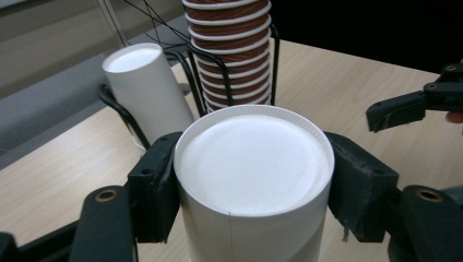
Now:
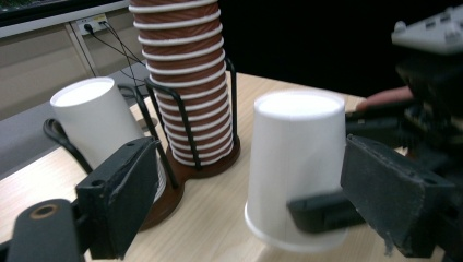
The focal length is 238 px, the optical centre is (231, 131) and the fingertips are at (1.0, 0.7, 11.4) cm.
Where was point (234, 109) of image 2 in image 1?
[274, 78]
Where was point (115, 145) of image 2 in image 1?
[162, 113]
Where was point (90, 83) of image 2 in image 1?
[137, 49]
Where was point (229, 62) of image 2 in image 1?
[274, 28]
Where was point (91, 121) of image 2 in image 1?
[141, 88]
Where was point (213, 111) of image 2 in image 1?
[254, 80]
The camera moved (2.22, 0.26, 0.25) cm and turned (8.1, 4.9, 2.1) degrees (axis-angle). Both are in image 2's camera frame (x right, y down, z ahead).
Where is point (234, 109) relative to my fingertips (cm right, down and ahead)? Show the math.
In image 1: (274, 78)
Lens distortion: small
Without the rotation = (274, 78) rotated by (-8.1, -4.9, -2.1) degrees = (251, 112)
Parallax in x = 251 - 234 = 17 px
Pixels from centre = 251 - 231 = 20 px
Depth = (focal length * move right - pixels from centre * move ahead) / parallax = (238 * 2.22 - 20 * 0.25) / 17 = (528.36 - 5) / 17 = 523.36 / 17 = 30.8 cm
Right of the camera = (x - centre x) * depth / focal length = (234 - 231) * 30.8 / 238 = 0.4 cm
Down from the camera = (y - centre y) * depth / focal length = (109 - 131) * 30.8 / 238 = -2.8 cm
Offset = (right, down, depth) - fingertips = (0.4, -2.8, 30.8) - (1.0, 0.7, 11.4) = (-0.6, -3.5, 19.4) cm
Between the fingers? no
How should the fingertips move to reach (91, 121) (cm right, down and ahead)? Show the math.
In image 1: (141, 88)
Lens distortion: small, but there's too little parallax to triangulate reliably
Depth ~ 19.8 cm
Right of the camera ~ -11.8 cm
Down from the camera ~ -0.8 cm
Offset = (right, down, depth) - fingertips = (-11.8, -0.8, 19.8) - (1.0, 0.7, 11.4) = (-12.8, -1.5, 8.4) cm
Between the fingers? no
